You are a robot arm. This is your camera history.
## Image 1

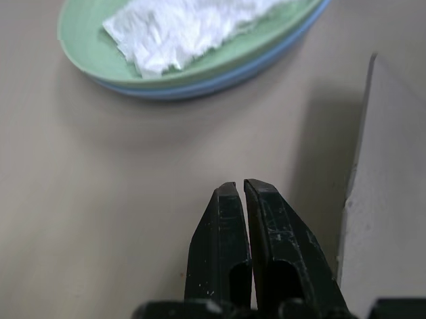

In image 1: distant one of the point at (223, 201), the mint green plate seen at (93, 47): the mint green plate seen at (93, 47)
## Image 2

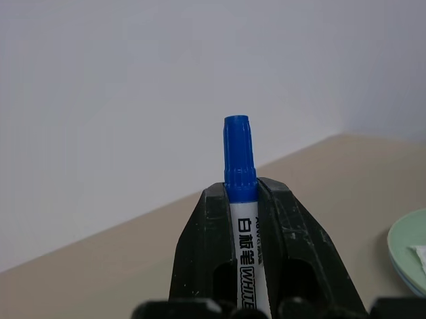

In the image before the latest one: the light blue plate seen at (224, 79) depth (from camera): 0.15 m
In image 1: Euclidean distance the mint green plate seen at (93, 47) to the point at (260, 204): 0.18 m
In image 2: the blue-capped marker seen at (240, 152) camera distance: 0.10 m
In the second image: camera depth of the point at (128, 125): 0.51 m
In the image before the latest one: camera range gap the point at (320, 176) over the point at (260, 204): 0.05 m
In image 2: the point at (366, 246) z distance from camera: 0.34 m
